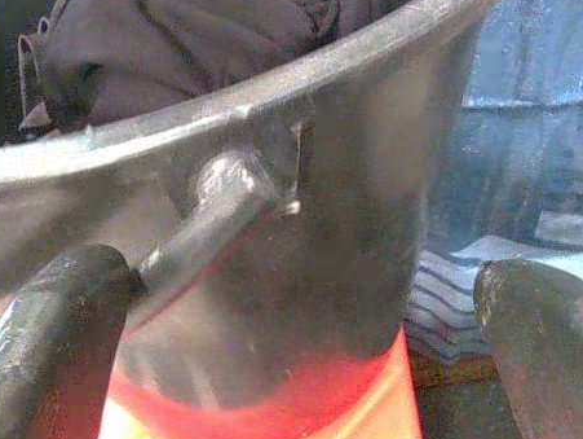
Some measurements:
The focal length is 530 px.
Operator: what depth is pixel (x=398, y=398) at
Robot: ~35.8 cm
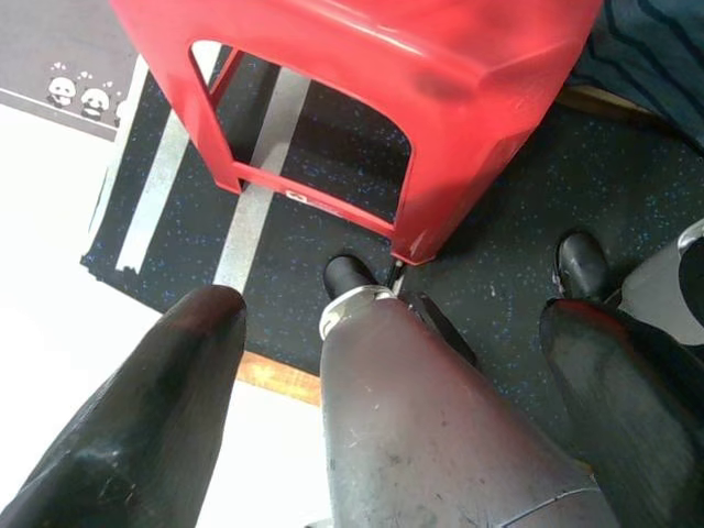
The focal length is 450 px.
Operator: what depth is the red stool located at (x=440, y=87) at
Robot: ~21.2 cm
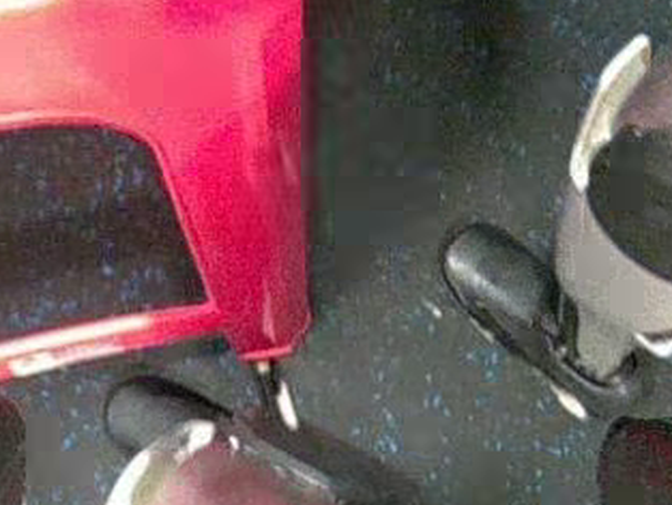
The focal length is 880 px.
Operator: what depth is pixel (x=211, y=41) at
Robot: ~26.2 cm
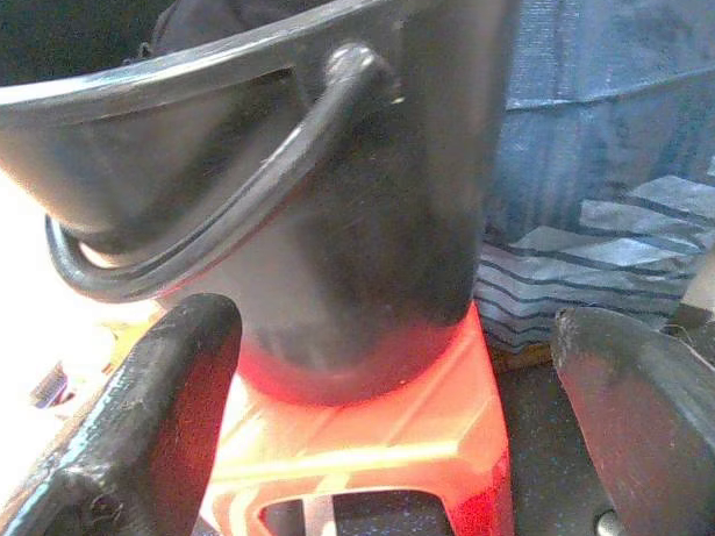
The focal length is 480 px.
Operator: what depth is the stool located at (x=364, y=447) at
Robot: ~34.1 cm
